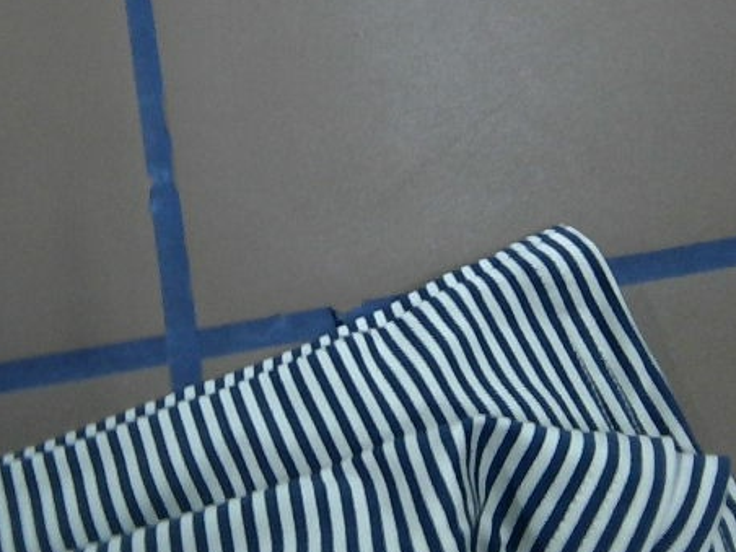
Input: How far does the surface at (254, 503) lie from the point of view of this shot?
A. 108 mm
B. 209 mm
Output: B
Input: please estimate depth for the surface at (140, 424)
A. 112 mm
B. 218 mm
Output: B
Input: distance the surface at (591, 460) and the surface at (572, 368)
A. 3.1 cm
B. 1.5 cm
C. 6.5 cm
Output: A
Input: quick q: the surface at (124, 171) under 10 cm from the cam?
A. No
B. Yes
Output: A
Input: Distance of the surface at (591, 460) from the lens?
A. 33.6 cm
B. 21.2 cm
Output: B
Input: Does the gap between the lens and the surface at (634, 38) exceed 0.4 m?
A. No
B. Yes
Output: A
